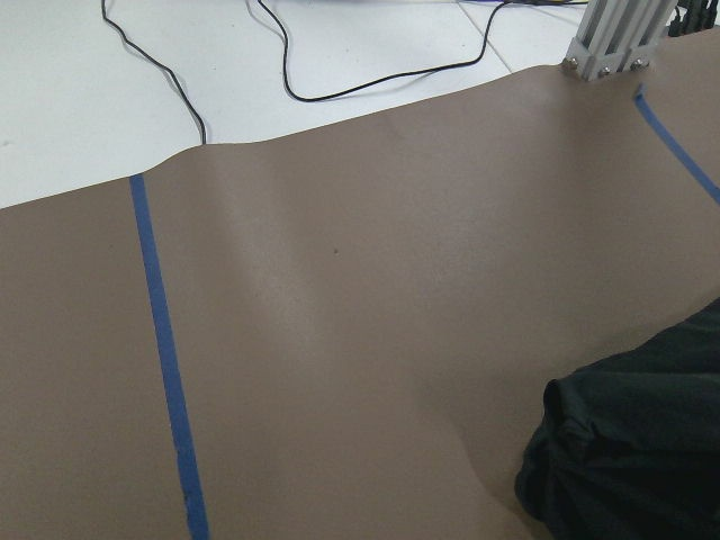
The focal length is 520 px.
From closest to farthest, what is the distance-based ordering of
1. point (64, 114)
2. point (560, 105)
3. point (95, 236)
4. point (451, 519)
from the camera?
point (451, 519), point (95, 236), point (560, 105), point (64, 114)

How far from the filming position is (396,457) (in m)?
0.290

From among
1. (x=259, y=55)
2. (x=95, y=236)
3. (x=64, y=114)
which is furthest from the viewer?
(x=259, y=55)

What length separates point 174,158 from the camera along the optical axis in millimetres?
400

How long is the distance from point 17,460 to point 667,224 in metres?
0.439

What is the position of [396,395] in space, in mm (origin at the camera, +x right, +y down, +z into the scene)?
(21, 72, 308)

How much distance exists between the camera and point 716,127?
41.7cm

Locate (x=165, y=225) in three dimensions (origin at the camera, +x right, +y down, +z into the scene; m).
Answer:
(-0.138, -0.034, 0.371)

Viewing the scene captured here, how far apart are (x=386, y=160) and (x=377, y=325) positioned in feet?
0.457

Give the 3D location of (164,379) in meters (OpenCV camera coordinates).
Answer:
(-0.117, 0.064, 0.314)

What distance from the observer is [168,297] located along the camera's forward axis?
0.342 metres

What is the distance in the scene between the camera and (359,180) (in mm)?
392

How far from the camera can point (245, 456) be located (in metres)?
0.291

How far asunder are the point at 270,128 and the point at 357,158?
20.1cm

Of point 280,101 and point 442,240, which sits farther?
point 280,101

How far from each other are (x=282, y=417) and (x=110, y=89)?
1.587 feet

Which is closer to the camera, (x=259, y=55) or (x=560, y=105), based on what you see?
(x=560, y=105)

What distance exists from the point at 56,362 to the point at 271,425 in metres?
0.141

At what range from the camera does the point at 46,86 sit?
0.603 meters

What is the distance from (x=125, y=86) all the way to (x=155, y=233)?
0.327m

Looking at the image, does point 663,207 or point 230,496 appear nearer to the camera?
point 230,496

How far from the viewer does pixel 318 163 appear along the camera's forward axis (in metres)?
0.400

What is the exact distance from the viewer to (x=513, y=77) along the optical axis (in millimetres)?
445
